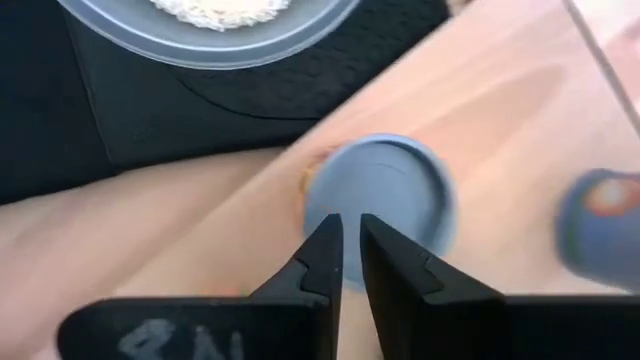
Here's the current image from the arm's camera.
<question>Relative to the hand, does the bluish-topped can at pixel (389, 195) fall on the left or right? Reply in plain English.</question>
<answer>Looks like right.</answer>
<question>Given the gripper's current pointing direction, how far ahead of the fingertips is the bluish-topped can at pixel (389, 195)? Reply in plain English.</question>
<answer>3.1 centimetres or so.</answer>
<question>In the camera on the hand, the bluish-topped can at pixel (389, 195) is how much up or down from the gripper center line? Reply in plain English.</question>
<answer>Looks like 0.1 centimetres up.</answer>
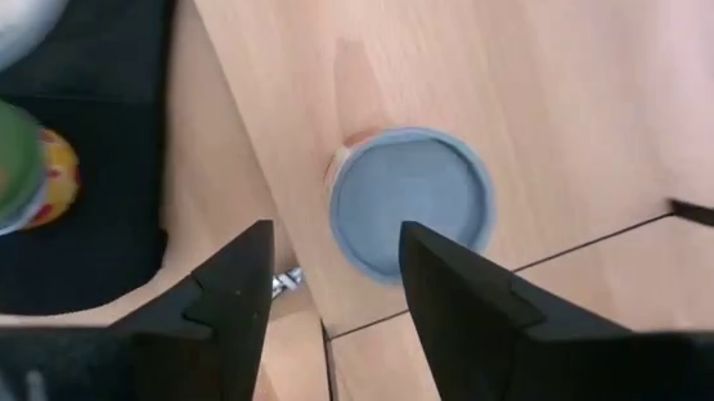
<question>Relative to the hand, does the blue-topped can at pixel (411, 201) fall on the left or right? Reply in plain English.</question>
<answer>Looks like right.</answer>
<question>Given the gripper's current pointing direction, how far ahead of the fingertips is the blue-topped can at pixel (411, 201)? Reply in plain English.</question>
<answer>5.3 centimetres or so.</answer>
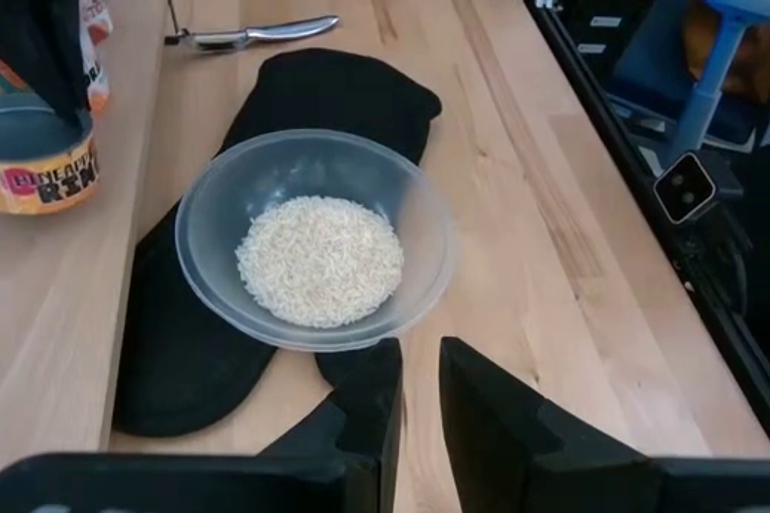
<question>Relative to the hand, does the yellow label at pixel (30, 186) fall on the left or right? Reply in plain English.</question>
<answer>Looks like left.</answer>
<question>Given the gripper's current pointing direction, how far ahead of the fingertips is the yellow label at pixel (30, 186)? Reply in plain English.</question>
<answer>13.5 centimetres or so.</answer>
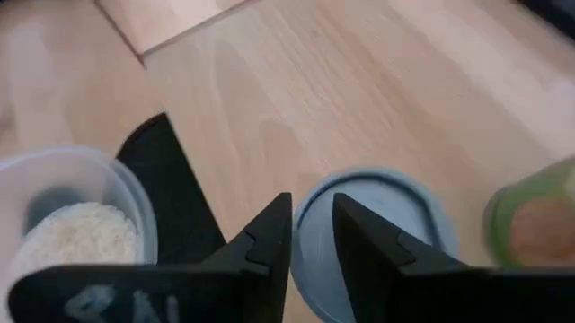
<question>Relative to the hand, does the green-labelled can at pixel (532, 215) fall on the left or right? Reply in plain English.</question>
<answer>Looks like right.</answer>
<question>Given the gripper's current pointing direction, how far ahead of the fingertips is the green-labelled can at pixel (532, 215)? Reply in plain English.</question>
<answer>1.5 centimetres or so.</answer>
